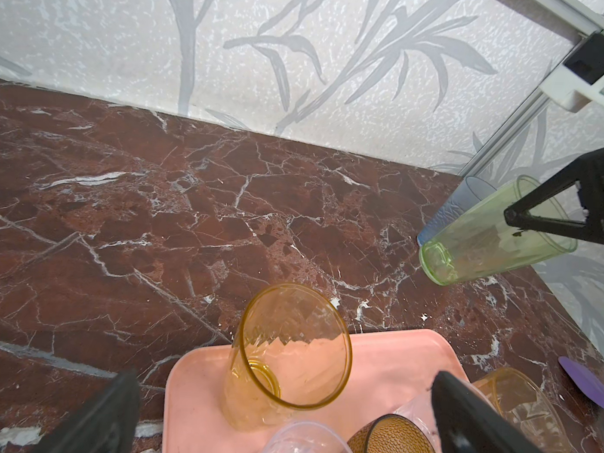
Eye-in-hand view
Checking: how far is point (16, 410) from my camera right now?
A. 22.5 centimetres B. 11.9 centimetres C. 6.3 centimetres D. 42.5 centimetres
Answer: A.
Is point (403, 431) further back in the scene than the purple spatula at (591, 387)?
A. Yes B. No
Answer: B.
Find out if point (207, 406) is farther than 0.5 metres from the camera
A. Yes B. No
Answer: B.
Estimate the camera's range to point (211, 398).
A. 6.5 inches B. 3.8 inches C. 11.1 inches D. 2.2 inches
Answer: C.
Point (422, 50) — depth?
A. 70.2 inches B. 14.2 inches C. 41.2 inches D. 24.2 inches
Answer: D.
